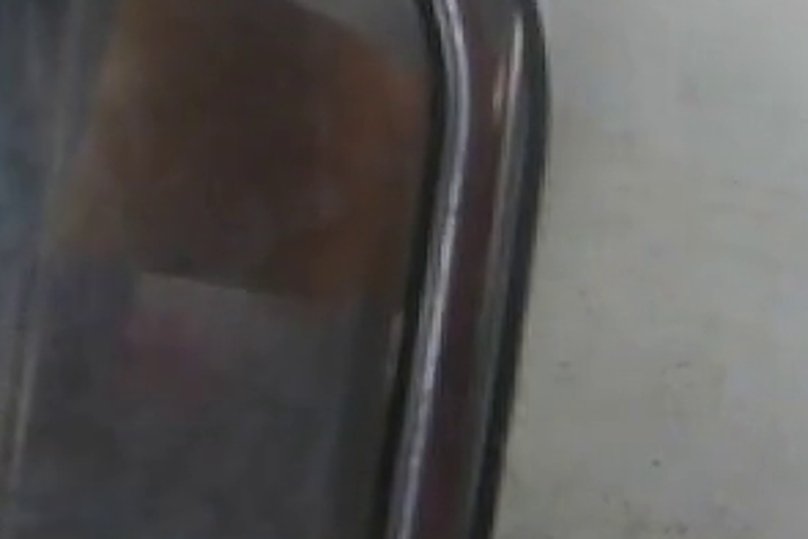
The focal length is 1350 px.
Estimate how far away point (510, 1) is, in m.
0.188
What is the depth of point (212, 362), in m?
0.191
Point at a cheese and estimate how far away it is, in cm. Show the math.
Position in the image: (239, 113)
Endpoints: (100, 97), (421, 169)
Span in pixels = √((421 - 100)² + (169 - 97)²) = 329 px
True span ≈ 4.6 cm
Depth = focal length × true span / span in pixels = 1350 × 4.6 / 329 = 18.9 cm
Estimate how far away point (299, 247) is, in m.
0.191
